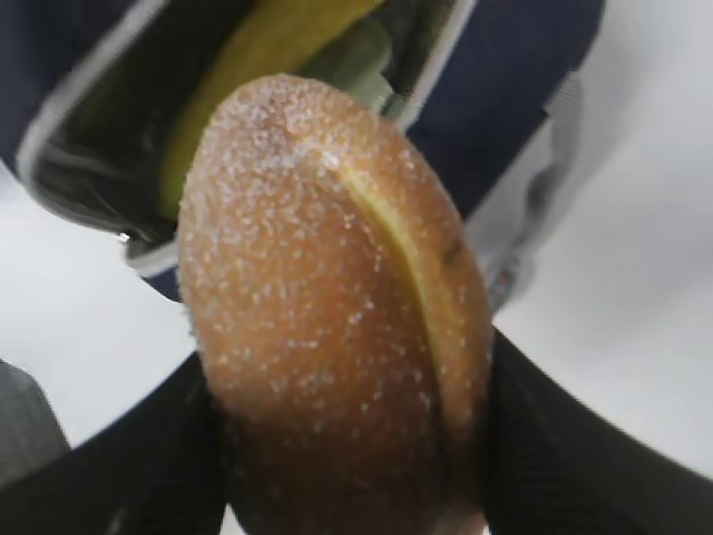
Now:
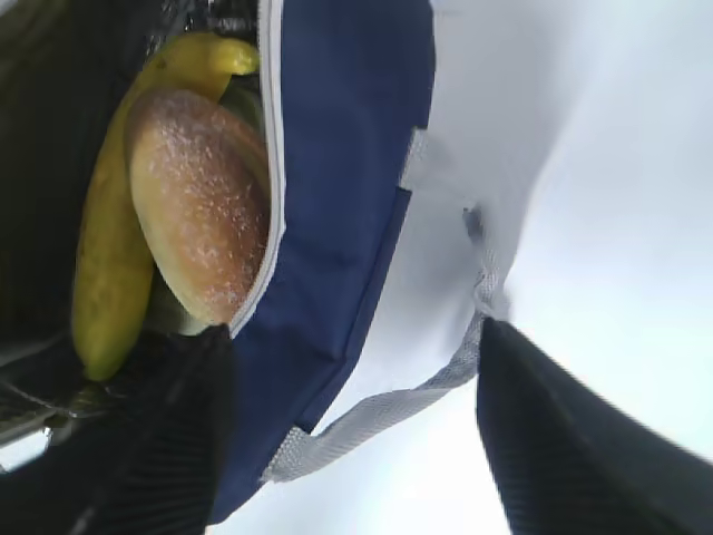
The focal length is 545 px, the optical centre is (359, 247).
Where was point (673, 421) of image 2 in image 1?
[635, 417]
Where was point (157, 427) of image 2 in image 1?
on the gripper
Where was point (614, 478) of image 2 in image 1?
on the gripper
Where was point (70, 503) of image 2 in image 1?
on the gripper
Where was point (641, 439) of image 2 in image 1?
on the gripper
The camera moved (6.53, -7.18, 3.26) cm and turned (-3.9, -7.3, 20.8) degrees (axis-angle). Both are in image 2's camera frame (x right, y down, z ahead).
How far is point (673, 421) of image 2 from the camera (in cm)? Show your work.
Match in image 1: (635, 417)
Lens distortion: small
Corrected for the turn = (635, 417) rotated by (3.9, 7.3, -20.8) degrees = (763, 261)
Parallax in y = 261 − 421 = -160 px
Pixels from centre = 261 − 247 = 14 px
Depth = (focal length × move down − pixels from centre × move ahead) ÷ parallax = (545 × (-7.18) − 14 × 3.26) ÷ (-160) = (-3913.1 − 45.64) ÷ (-160) = -3958.74 ÷ (-160) = 24.7 cm
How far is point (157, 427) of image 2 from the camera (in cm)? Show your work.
Match in image 1: it moves with the camera, so can't triangulate
Estimated depth ≈ 8.0 cm
